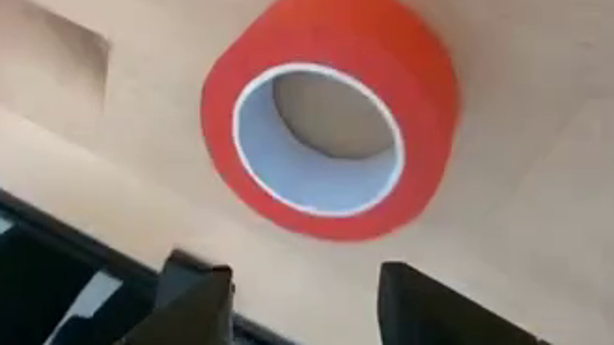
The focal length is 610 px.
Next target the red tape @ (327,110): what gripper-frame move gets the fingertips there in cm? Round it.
1 cm to the right, then 2 cm up, then 7 cm forward
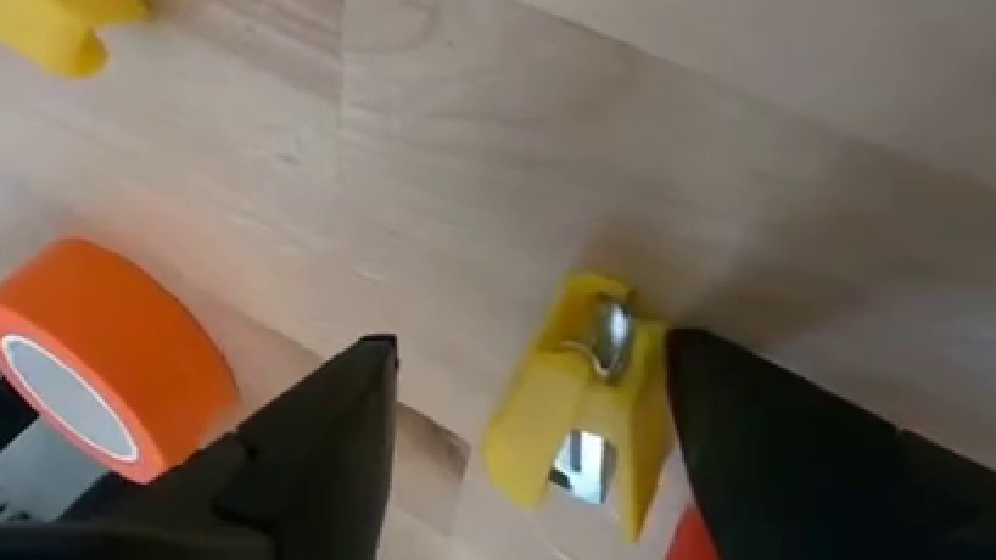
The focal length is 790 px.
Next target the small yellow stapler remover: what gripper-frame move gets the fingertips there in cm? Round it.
1 cm to the right, then 0 cm down, then 1 cm back
